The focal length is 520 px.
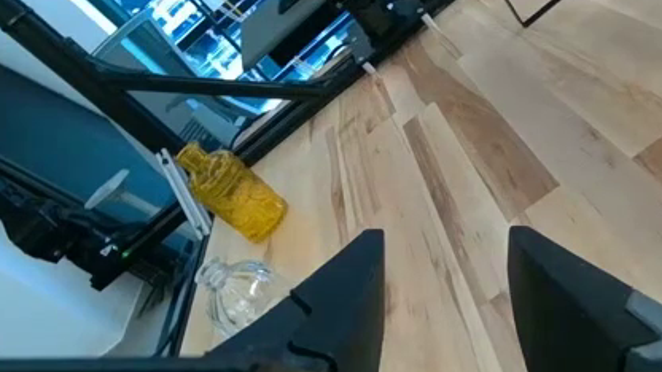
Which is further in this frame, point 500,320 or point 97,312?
point 97,312

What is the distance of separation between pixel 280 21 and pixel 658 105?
3.192ft

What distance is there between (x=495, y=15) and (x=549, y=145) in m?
0.28

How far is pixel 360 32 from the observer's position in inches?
32.31

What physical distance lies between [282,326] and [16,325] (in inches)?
135.02

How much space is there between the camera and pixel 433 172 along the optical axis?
1.487ft

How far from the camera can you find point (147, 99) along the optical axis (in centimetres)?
79.2

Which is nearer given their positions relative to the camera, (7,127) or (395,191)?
(395,191)

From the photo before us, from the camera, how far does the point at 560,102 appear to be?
38.8 cm

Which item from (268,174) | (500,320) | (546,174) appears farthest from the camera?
(268,174)

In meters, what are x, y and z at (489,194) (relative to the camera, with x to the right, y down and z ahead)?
(0.120, 0.007, 0.379)

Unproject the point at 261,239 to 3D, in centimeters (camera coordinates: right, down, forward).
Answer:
(-7.7, 6.0, 61.2)

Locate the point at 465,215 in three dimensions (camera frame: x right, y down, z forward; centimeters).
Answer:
(10.2, 2.2, 38.1)

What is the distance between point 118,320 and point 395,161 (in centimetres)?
323.3

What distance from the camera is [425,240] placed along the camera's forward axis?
397mm

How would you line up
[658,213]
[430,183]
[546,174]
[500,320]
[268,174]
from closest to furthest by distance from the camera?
[658,213] → [500,320] → [546,174] → [430,183] → [268,174]

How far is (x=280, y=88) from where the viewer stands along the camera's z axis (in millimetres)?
761

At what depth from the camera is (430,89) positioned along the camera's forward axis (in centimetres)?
56.8

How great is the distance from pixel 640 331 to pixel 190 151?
1.851 ft

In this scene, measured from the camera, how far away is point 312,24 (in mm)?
1095

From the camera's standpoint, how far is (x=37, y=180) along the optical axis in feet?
9.74

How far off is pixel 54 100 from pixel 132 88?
3030 millimetres

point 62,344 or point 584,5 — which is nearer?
point 584,5
